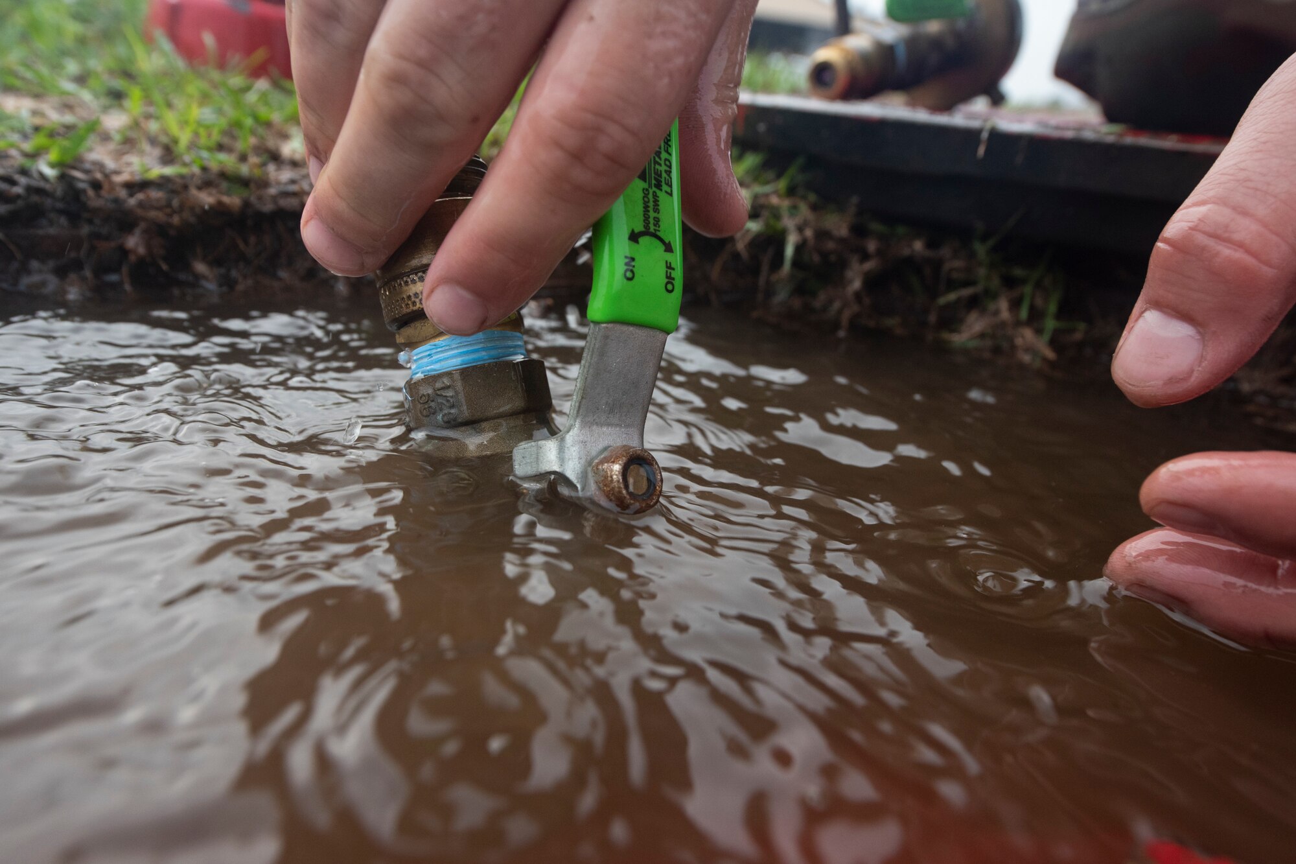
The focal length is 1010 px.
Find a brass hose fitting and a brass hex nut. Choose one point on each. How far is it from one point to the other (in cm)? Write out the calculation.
Brass hose fitting: pixel (478, 379), depth: about 21.5 cm
Brass hex nut: pixel (478, 395), depth: about 21.5 cm
Offset across the image: about 0.3 cm
Depth offset = 21.5 - 21.5 = 0.0 cm
Distance = sqrt(offset across the image^2 + depth offset^2) = sqrt(0.3^2 + 0.0^2) = 0.3 cm
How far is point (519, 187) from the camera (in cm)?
16.2
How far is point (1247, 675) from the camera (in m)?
0.18
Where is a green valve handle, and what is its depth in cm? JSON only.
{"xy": [643, 249], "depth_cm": 19.0}
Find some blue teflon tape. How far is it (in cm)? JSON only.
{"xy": [466, 353], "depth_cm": 21.6}
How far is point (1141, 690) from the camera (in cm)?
17.7
